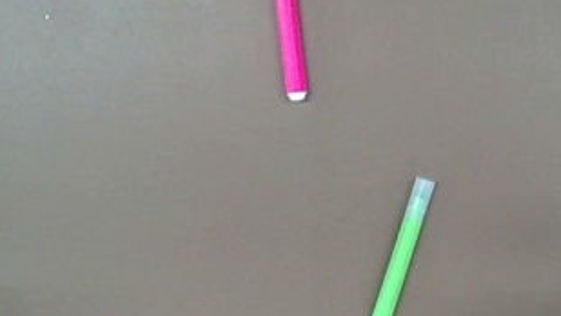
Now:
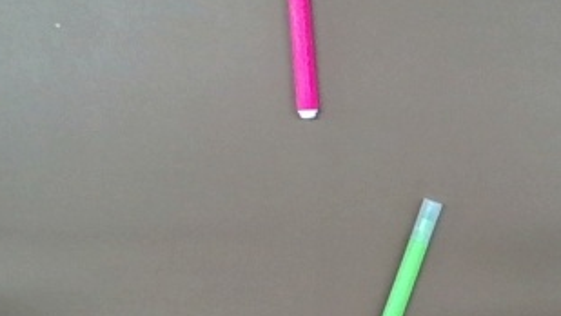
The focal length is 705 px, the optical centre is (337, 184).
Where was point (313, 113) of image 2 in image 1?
[302, 95]
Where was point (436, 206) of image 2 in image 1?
[429, 184]
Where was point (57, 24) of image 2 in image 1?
[46, 16]
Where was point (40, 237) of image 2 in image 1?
[38, 227]
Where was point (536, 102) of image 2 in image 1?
[526, 77]
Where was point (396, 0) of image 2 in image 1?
out of view
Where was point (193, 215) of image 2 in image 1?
[187, 201]
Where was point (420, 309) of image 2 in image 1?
[416, 289]
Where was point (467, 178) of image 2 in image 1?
[459, 156]
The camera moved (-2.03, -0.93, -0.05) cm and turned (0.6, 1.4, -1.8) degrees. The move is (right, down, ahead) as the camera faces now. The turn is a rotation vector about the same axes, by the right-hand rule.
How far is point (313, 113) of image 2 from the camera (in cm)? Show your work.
Match in image 1: (302, 95)
Lens distortion: small
Without the rotation = (302, 95) rotated by (-0.6, -1.4, 1.8) degrees = (287, 101)
Parallax in x = 287 - 313 = -26 px
Pixels from centre = 287 - 337 = -50 px
Depth = (focal length · move right - pixels from centre · move ahead) / parallax = (705 · (-2.03) - (-50) · (-0.05)) / (-26) = (-1431.15 - 2.5) / (-26) = -1433.65 / (-26) = 55.1 cm
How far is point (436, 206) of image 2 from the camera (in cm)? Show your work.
Match in image 1: (429, 184)
Lens distortion: small
Without the rotation = (429, 184) rotated by (-0.6, -1.4, 1.8) degrees = (411, 194)
Parallax in x = 411 - 436 = -25 px
Pixels from centre = 411 - 337 = 74 px
Depth = (focal length · move right - pixels from centre · move ahead) / parallax = (705 · (-2.03) - 74 · (-0.05)) / (-25) = (-1431.15 - (-3.7)) / (-25) = -1427.45 / (-25) = 57.1 cm
